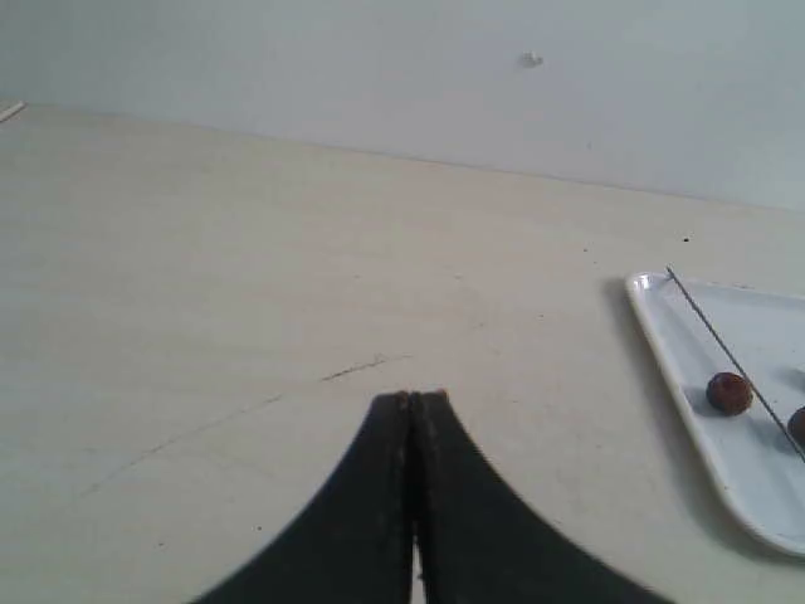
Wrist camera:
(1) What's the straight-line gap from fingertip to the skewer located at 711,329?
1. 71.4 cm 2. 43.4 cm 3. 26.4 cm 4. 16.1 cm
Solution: 2
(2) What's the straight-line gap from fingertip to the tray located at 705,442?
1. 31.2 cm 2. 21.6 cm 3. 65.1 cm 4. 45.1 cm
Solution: 1
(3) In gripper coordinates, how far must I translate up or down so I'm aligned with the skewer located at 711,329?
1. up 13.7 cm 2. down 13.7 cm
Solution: 2
